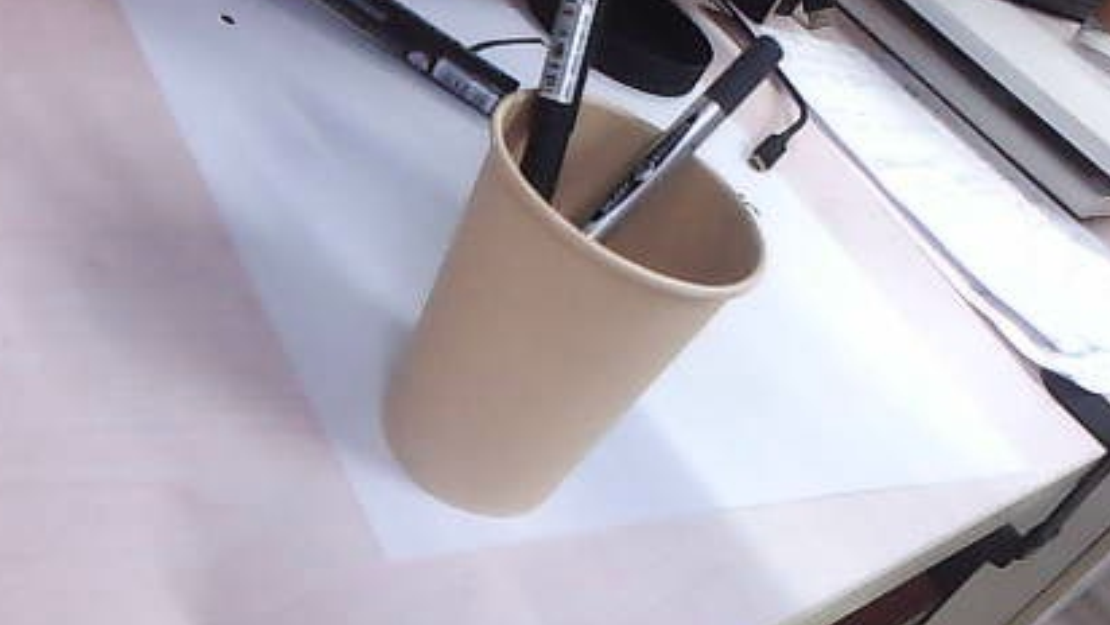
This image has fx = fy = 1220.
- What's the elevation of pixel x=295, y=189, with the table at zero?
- Relative to the table, the height of pixel x=295, y=189 is 0 mm.
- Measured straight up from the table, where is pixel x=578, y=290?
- Relative to the table, the height of pixel x=578, y=290 is 82 mm.
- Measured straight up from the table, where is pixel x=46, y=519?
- Pixel x=46, y=519 is 0 mm above the table.
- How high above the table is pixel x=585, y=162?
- Measured up from the table, pixel x=585, y=162 is at 80 mm.
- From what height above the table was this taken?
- The lens's height over the table is 222 mm.
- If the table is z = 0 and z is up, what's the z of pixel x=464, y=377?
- Pixel x=464, y=377 is 40 mm above the table.
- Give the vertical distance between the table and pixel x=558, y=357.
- Relative to the table, the height of pixel x=558, y=357 is 61 mm.
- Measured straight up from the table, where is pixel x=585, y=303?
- Measured up from the table, pixel x=585, y=303 is at 79 mm.
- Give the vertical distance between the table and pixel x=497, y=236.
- Pixel x=497, y=236 is 79 mm above the table.
